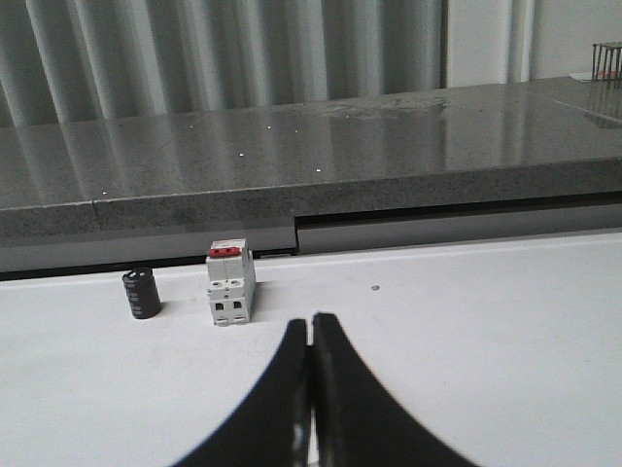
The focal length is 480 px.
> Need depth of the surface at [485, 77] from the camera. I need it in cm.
108.1
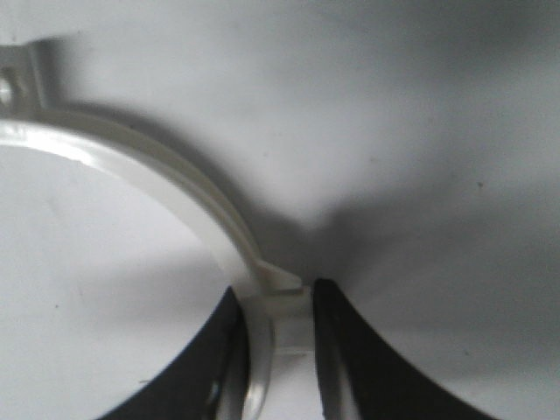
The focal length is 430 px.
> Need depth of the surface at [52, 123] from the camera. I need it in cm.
10.7
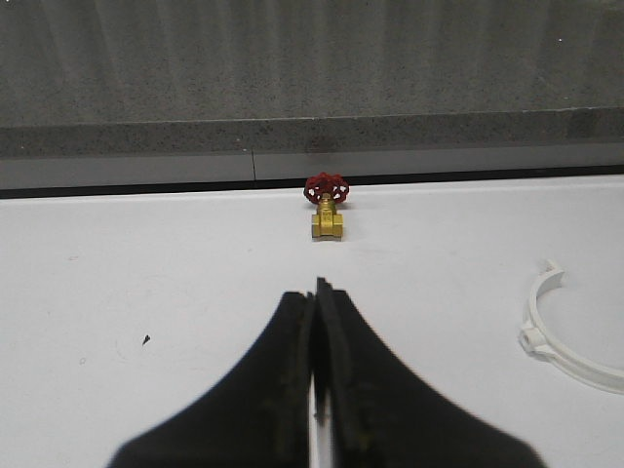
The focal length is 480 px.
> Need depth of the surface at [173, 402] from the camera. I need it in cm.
36.9
